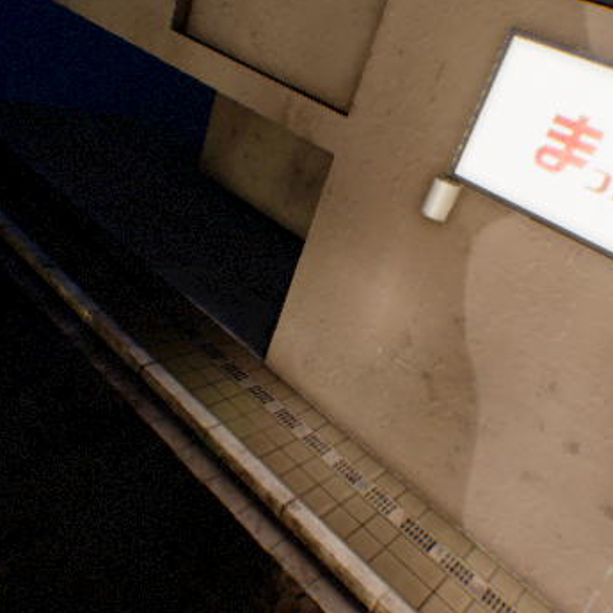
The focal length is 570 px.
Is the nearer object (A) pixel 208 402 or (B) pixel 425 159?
(B) pixel 425 159

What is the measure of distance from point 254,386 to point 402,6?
515 centimetres

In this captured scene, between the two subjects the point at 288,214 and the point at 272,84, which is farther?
the point at 288,214

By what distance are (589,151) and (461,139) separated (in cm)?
143

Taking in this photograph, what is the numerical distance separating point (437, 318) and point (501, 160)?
1949mm

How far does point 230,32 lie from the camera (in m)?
8.45

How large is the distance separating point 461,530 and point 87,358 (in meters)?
5.30

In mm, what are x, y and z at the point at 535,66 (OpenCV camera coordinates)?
(2181, -2274, 5210)

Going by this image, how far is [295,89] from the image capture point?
7725 mm

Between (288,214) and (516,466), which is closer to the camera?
(516,466)

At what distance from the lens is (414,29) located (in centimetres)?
621

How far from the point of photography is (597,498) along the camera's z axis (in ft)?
18.6

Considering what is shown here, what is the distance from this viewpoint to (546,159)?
5.28 meters

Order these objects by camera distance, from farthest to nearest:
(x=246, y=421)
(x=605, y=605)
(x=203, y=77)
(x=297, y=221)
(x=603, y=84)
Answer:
(x=297, y=221) > (x=203, y=77) > (x=246, y=421) > (x=605, y=605) > (x=603, y=84)

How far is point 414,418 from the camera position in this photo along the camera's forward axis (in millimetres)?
7014

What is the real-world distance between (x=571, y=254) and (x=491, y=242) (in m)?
0.85

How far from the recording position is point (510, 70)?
5.37 m

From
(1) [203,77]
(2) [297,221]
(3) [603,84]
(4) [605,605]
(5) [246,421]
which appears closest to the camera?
(3) [603,84]

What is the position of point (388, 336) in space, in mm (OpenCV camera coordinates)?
(1046, 377, 7090)

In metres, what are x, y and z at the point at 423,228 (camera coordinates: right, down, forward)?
(1.38, -0.91, 6.52)

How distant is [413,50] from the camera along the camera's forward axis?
20.6 ft

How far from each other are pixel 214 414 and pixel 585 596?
470 centimetres

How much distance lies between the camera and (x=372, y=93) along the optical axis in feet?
22.0
